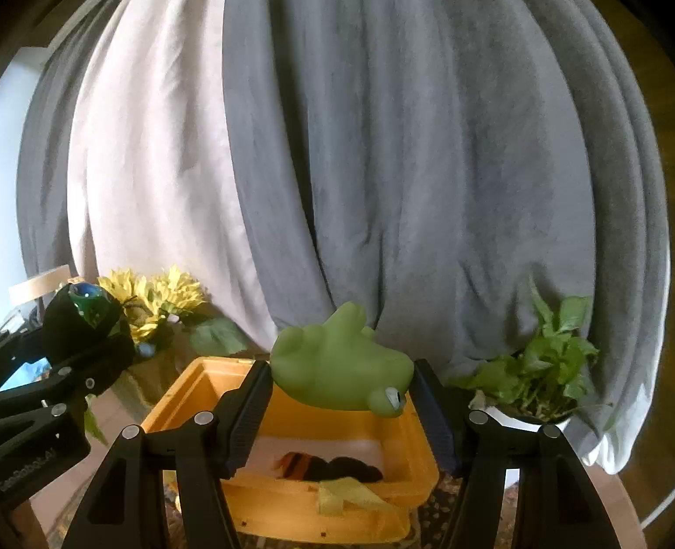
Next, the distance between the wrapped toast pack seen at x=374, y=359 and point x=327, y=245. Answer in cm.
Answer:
not visible
